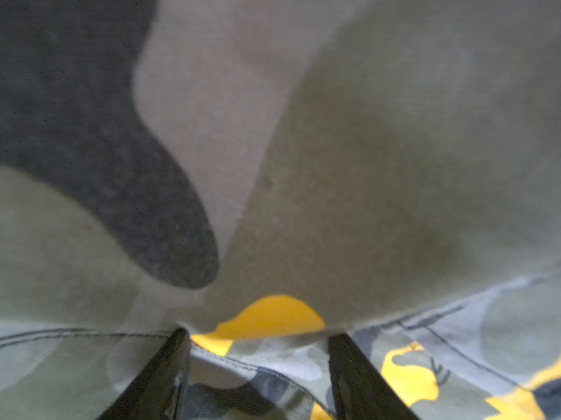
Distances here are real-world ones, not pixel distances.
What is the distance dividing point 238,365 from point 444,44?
0.376ft

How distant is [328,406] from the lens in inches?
4.36

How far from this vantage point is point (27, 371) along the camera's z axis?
7.3cm

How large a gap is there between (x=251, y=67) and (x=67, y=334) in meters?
0.101

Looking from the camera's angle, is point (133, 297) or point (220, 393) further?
point (220, 393)

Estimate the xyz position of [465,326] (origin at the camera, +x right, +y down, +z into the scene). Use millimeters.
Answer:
(67, 40, 93)

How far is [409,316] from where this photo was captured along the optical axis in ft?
0.291

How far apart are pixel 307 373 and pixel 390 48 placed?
0.110 metres

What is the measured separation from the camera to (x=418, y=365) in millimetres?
100

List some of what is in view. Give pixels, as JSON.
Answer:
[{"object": "cloth", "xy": [360, 163]}]

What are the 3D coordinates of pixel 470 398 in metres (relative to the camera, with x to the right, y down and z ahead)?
(0.080, 0.075, 0.109)

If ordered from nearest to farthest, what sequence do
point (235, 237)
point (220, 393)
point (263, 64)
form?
point (263, 64) < point (235, 237) < point (220, 393)

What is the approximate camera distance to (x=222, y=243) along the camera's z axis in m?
0.076

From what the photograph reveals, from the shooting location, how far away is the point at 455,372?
100 mm

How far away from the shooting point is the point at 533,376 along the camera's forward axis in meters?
0.099

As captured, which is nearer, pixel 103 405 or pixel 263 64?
pixel 263 64

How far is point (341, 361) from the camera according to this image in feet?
0.272
